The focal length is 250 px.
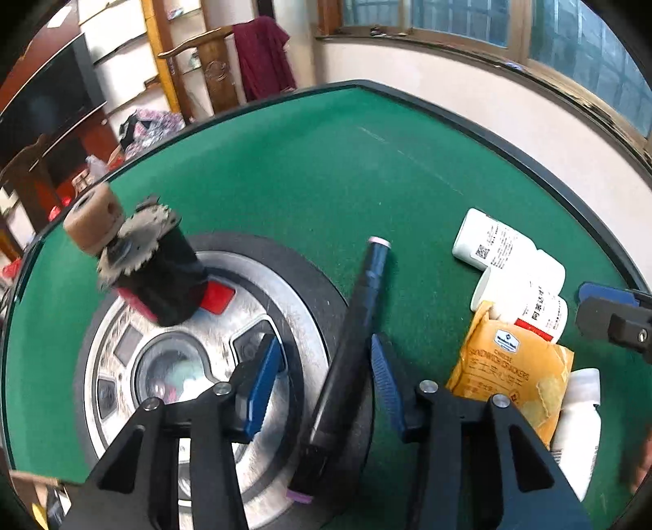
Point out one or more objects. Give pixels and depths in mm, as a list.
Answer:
- black marker pen [351,351]: 116 mm

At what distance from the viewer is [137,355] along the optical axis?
12.8 centimetres

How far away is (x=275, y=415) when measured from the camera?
0.11m

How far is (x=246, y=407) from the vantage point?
7.0 cm

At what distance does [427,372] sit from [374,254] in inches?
2.99

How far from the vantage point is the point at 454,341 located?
124 millimetres

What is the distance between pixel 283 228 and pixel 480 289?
0.459ft

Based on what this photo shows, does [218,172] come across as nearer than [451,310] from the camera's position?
No

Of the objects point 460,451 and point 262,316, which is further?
point 262,316

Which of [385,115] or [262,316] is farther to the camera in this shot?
[385,115]

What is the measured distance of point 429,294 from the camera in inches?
5.59

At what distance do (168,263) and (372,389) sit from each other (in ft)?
0.43

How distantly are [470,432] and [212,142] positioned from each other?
401mm

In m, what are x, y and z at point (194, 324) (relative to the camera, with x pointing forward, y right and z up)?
(0.140, -0.081, -0.031)

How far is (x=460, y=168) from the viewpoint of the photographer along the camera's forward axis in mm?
221

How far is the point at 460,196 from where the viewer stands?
194 millimetres

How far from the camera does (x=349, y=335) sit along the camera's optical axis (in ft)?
0.40

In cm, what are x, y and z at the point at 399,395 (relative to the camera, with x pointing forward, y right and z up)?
(7.4, 2.5, -4.0)
